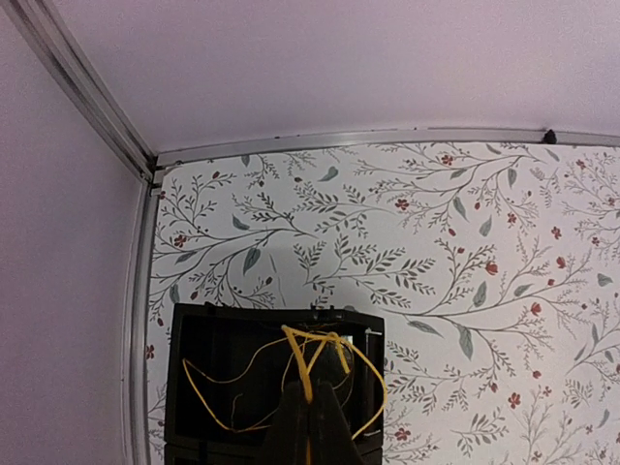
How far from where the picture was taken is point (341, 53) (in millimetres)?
311

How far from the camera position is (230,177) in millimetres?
396

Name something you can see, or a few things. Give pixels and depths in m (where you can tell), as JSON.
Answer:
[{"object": "yellow cable", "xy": [307, 360]}, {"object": "black bin", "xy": [252, 311], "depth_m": 0.253}]

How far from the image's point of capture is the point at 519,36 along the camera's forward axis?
27.0cm

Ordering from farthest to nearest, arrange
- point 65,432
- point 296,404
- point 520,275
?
point 520,275 → point 65,432 → point 296,404

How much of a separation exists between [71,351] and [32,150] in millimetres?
205

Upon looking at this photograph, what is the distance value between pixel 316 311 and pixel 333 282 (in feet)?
0.290

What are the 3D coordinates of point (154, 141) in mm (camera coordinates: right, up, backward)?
(-213, 120, -418)

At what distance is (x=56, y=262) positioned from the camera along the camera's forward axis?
266 mm

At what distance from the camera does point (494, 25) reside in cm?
26.4

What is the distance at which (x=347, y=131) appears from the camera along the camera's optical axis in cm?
42.1

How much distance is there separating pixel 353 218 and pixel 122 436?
0.395 meters

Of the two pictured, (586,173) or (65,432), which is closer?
(65,432)

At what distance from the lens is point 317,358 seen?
0.978ft

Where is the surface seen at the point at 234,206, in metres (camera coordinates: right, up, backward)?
(-0.084, 0.025, -0.380)

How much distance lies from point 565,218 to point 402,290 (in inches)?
10.03

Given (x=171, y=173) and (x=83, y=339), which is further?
(x=171, y=173)

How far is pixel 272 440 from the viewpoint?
63mm
